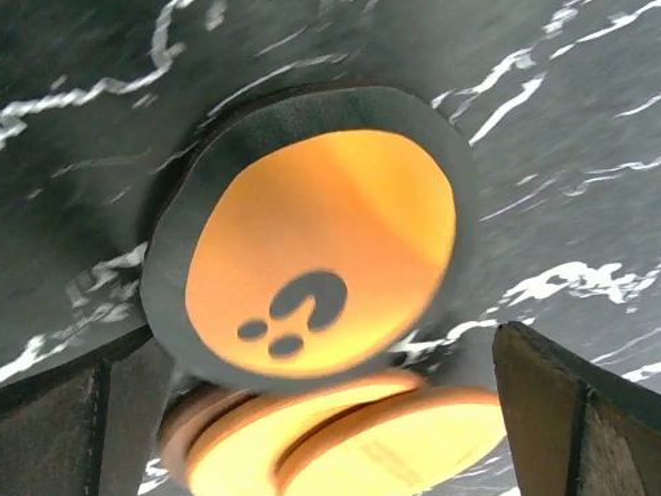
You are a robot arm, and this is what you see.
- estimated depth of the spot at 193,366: 153 millimeters
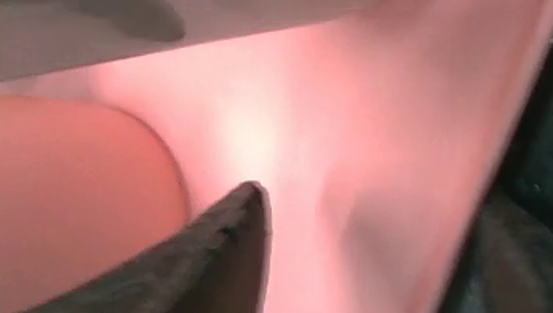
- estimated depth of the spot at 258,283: 142 millimeters
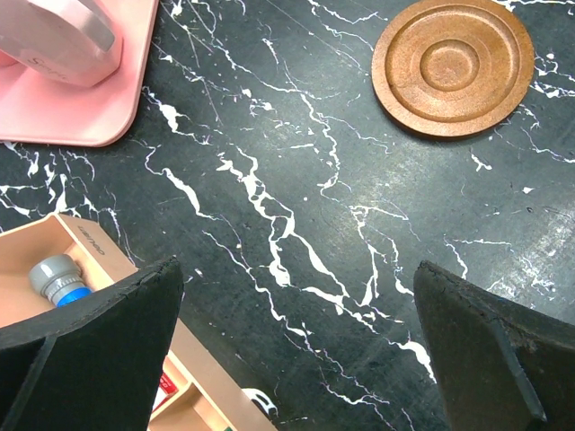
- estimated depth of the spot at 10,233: 275 millimeters
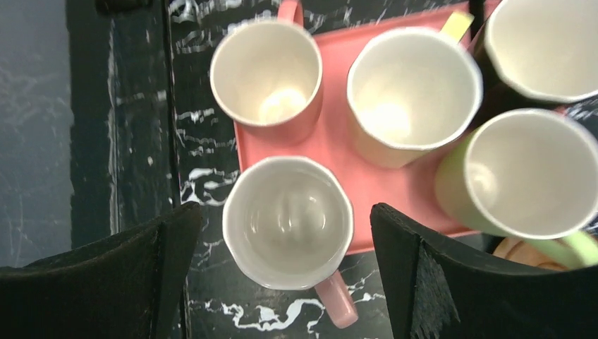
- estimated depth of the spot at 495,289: 56 millimeters
